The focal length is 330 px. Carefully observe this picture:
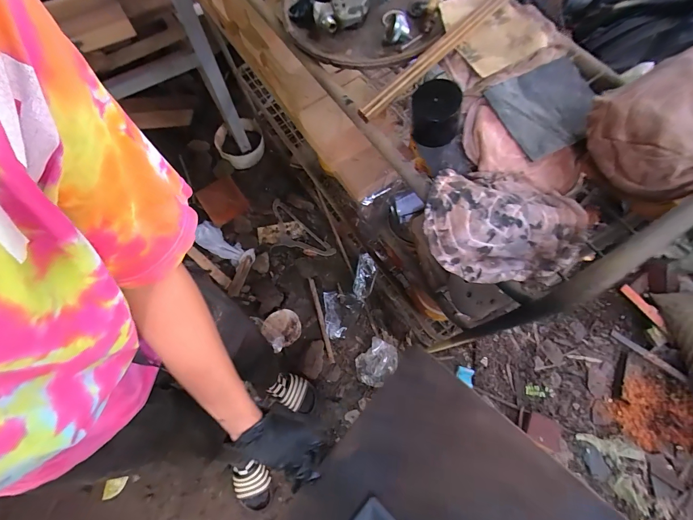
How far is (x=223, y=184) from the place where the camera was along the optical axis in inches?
66.31

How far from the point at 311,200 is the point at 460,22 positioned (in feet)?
3.655

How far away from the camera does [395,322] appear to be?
4.341ft

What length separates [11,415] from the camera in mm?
255

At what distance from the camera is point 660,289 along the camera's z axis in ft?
4.252

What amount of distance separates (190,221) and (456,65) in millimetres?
431

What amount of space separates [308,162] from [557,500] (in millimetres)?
1226

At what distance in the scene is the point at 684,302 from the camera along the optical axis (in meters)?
1.198

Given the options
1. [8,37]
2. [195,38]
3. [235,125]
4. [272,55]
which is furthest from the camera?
[235,125]

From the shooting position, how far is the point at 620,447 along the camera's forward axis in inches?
44.31

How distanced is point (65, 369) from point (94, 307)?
0.076 m

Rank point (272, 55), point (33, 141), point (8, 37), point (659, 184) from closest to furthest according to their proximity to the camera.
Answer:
point (8, 37) < point (33, 141) < point (659, 184) < point (272, 55)

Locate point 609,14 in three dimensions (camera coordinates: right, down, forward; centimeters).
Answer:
(108.2, -101.2, 136.1)

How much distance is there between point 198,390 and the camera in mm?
392

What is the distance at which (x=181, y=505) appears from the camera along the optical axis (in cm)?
114.0

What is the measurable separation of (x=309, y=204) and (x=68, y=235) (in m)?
1.354

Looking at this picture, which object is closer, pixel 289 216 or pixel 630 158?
pixel 630 158

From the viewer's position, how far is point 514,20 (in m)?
0.511

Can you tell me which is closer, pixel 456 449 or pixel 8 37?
pixel 8 37

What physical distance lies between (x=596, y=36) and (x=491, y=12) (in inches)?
50.79

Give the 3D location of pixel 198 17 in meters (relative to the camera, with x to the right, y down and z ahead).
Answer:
(-0.559, -0.912, 1.245)

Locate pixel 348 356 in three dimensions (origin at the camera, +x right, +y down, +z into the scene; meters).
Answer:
(0.006, 0.377, 1.290)

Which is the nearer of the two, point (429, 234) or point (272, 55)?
point (429, 234)
